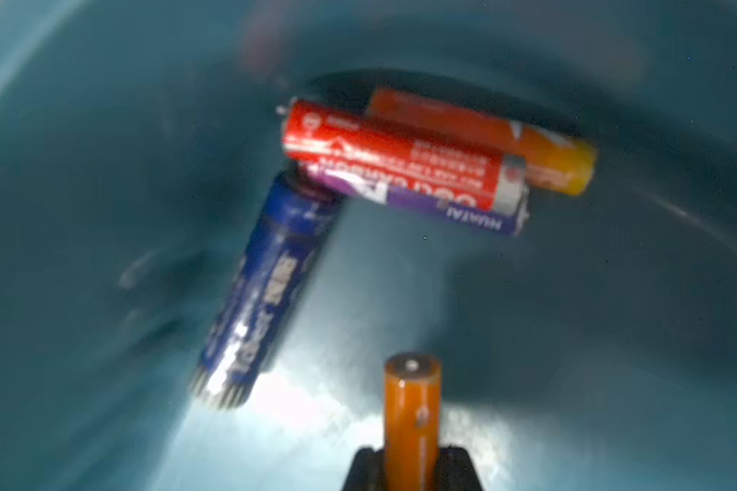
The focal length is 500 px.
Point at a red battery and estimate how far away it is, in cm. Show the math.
Position in the image: (404, 156)
Edges: (283, 130), (526, 189)
Apparent size = sqrt((526 - 283)^2 + (189 - 130)^2) = 250 px
True size ≈ 4.4 cm
Distance = focal length * true size / apparent size = 500 * 4.4 / 250 = 8.8 cm
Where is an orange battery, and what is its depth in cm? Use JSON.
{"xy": [413, 371], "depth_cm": 8.8}
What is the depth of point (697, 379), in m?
0.107
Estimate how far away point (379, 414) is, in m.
0.114
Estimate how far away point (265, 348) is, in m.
0.106
